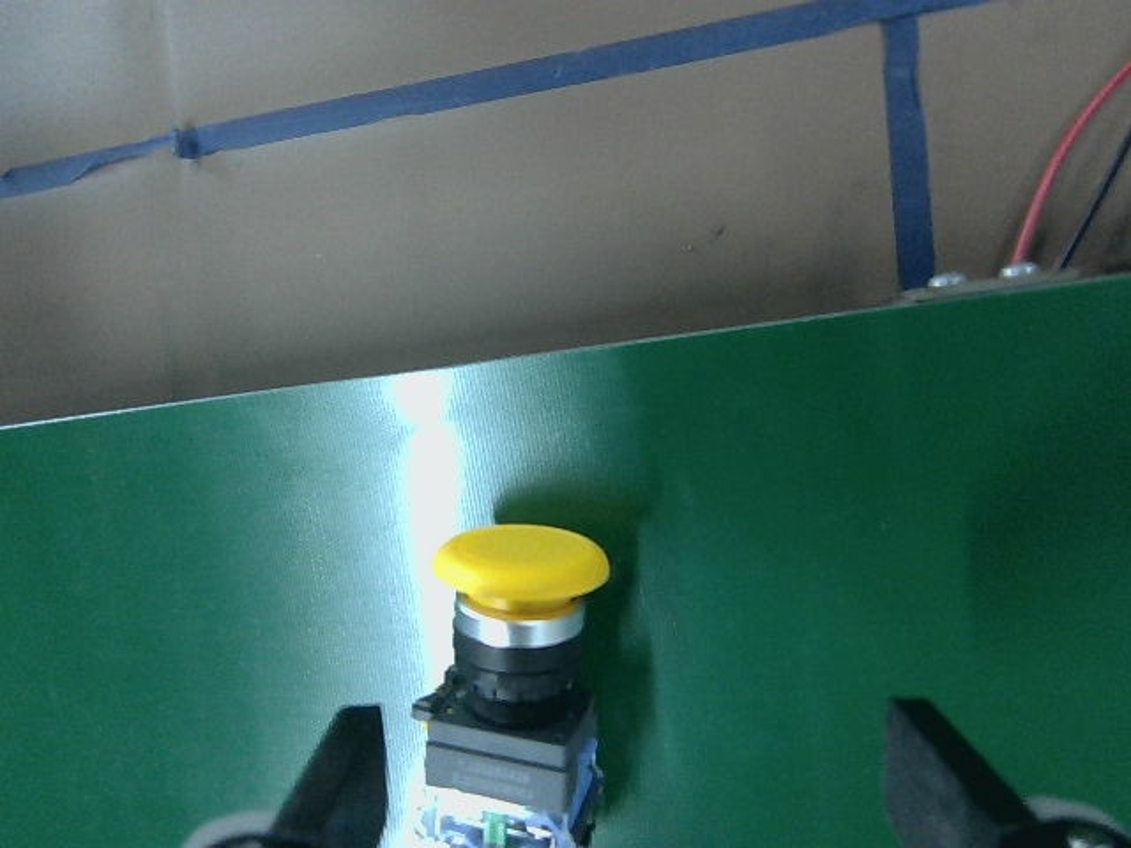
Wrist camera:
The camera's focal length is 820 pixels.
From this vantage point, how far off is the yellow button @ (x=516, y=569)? Roughly 0.176 m.
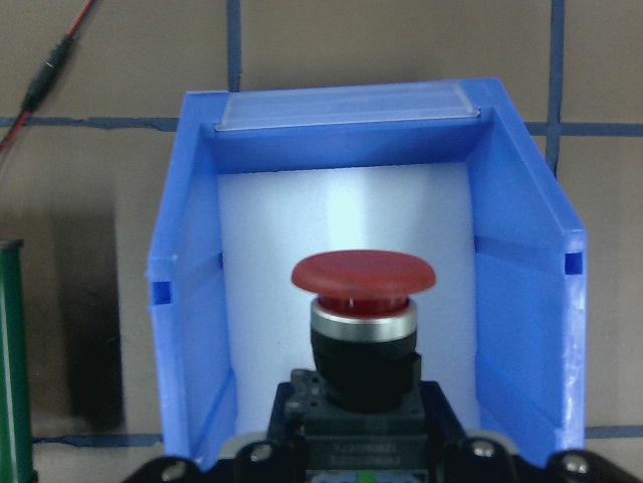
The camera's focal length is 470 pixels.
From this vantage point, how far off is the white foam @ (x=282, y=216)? Roughly 0.318 m.
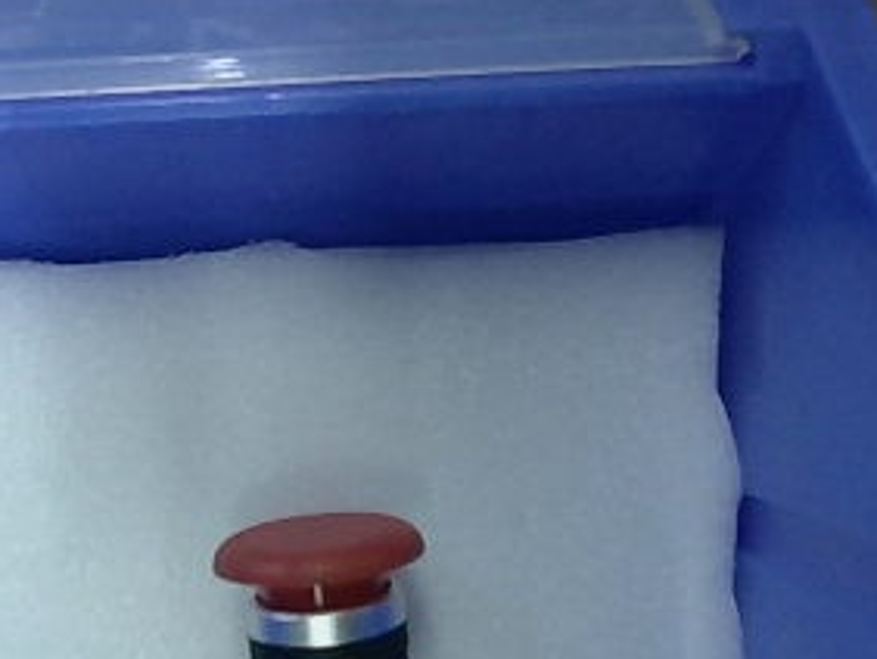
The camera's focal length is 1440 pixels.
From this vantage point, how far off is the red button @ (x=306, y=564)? Roughly 0.247 m.
